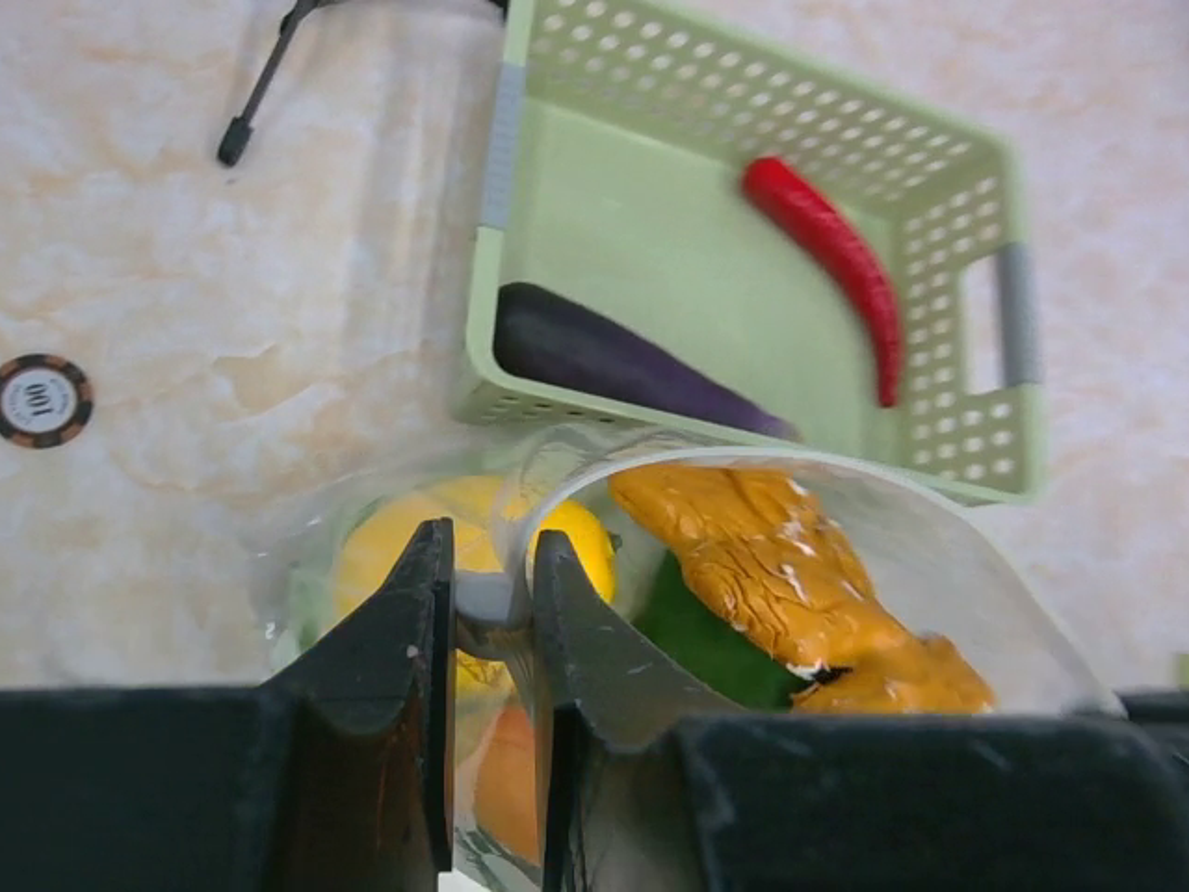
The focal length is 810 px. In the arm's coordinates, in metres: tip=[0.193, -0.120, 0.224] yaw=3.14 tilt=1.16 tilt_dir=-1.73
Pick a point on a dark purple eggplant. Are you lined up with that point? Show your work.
Dark purple eggplant: at (560, 344)
Where the gripper would land, going straight down: (330, 616)
Offset right in the image ≈ 0.088 m
Offset up in the image ≈ 0.117 m
Image right, in the arm's axes = (cos(yaw), sin(yaw)) = (cos(3.14), sin(3.14)) = (-1.000, 0.002)
Image up, in the arm's axes = (-sin(yaw), cos(yaw)) = (-0.002, -1.000)
Move = offset right × image right + offset up × image up = 0.088 × (-1.000, 0.002) + 0.117 × (-0.002, -1.000) = (-0.088, -0.117) m
Target = tip + move = (0.193, -0.120) + (-0.088, -0.117) = (0.105, -0.237) m
Distance to move = √((-0.088)² + (-0.117)²) = 0.146 m
Lined up (within 0.02 m)? 0.146 ≥ 0.02, so no
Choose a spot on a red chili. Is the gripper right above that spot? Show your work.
Red chili: at (779, 190)
Where the gripper would land, going straight down: (330, 616)
Offset right in the image ≈ 0.234 m
Offset up in the image ≈ 0.237 m
Image right, in the arm's axes = (cos(yaw), sin(yaw)) = (cos(3.14), sin(3.14)) = (-1.000, 0.002)
Image up, in the arm's axes = (-sin(yaw), cos(yaw)) = (-0.002, -1.000)
Move = offset right × image right + offset up × image up = 0.234 × (-1.000, 0.002) + 0.237 × (-0.002, -1.000) = (-0.234, -0.237) m
Target = tip + move = (0.193, -0.120) + (-0.234, -0.237) = (-0.041, -0.357) m
Distance to move = √((-0.234)² + (-0.237)²) = 0.333 m
Lined up (within 0.02 m)? 0.333 ≥ 0.02, so no
